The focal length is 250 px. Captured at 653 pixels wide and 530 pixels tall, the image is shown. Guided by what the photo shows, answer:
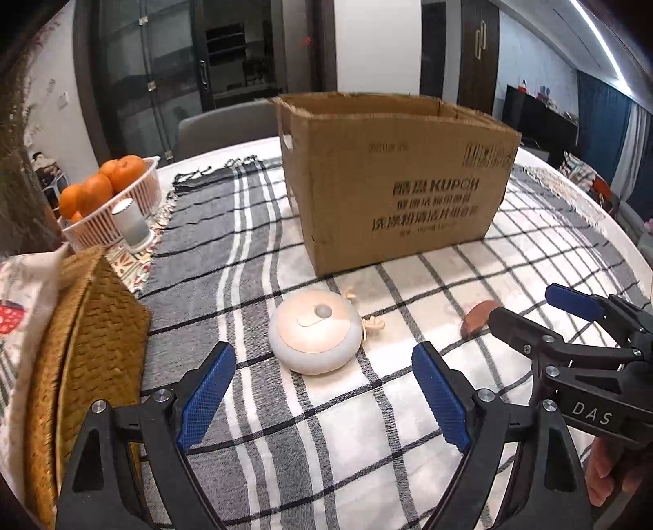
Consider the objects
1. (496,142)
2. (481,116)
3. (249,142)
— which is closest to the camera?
(496,142)

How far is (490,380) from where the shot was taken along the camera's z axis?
0.526ft

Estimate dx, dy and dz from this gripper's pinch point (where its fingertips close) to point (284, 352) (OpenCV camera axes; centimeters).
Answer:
(-2.7, 1.7, 3.7)

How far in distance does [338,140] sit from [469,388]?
15.6 cm

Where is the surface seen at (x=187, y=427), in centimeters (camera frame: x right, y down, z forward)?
(-4.3, 4.8, 6.1)

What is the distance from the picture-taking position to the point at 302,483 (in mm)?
123

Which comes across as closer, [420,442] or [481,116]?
[420,442]

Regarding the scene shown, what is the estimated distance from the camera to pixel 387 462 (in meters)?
0.129

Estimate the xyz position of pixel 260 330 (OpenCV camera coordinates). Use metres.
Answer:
(-0.054, 0.045, 0.206)

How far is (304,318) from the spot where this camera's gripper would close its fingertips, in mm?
46

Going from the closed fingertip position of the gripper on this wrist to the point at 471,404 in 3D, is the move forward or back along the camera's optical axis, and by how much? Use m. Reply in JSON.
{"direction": "back", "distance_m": 0.065}

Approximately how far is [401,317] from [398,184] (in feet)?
0.370

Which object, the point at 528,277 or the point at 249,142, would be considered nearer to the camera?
the point at 528,277

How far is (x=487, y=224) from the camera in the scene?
0.854 feet

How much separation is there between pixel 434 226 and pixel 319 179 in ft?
0.445

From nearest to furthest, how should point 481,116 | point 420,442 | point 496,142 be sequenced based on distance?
point 420,442, point 496,142, point 481,116

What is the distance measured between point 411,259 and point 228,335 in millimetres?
197

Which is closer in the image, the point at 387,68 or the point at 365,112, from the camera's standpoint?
the point at 365,112

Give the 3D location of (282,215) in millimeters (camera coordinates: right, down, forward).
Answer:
(-54, -82, 322)

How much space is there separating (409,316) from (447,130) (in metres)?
0.161

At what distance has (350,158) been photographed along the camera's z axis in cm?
16.0

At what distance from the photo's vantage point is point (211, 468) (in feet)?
0.410

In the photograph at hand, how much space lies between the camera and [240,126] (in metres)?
0.585

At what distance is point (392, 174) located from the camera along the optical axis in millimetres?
178

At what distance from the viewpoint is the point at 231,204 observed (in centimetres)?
35.3

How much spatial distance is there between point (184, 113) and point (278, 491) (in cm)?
171.1

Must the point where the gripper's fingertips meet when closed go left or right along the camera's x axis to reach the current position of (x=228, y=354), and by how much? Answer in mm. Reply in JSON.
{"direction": "left", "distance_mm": 44}
